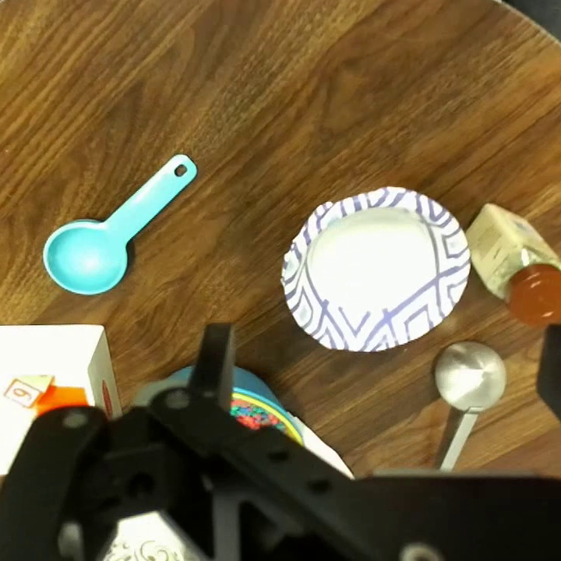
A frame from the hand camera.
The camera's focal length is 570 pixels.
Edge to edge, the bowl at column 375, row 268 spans 14.9 centimetres.
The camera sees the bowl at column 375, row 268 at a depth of 48.5 centimetres.
